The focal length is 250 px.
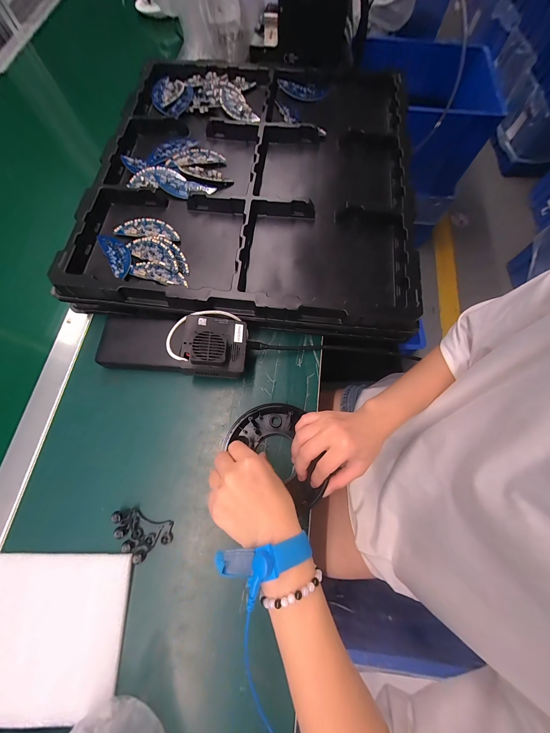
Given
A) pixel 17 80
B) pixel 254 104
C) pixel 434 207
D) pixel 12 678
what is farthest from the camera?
pixel 434 207

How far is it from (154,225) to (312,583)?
47.7cm

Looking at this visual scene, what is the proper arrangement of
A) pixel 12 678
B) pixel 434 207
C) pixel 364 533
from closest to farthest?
pixel 12 678
pixel 364 533
pixel 434 207

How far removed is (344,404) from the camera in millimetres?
511

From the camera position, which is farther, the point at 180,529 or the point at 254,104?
the point at 254,104

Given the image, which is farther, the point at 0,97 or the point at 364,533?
the point at 0,97

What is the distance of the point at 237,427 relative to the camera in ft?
1.051

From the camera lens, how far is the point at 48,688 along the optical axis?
24.6 cm

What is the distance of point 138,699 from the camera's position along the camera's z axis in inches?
9.85

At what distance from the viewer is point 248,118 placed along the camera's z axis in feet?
1.515

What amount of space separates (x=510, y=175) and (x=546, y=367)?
2129mm

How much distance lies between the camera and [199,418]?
337mm

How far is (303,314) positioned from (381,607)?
0.557 m

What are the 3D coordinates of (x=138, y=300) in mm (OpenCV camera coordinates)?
(-189, -91, 351)

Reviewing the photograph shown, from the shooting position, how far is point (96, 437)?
1.084 feet

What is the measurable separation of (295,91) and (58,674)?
36.00 inches

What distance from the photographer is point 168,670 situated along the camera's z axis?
261 mm

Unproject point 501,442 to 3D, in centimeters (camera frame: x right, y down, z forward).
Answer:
(21.5, 7.2, 24.1)

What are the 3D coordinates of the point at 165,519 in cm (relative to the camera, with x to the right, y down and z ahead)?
(-12.9, 18.2, 30.1)

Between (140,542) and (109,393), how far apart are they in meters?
0.188

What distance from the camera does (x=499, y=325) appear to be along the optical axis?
0.266 meters

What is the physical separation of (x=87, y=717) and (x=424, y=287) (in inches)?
63.92

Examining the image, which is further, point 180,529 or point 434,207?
point 434,207
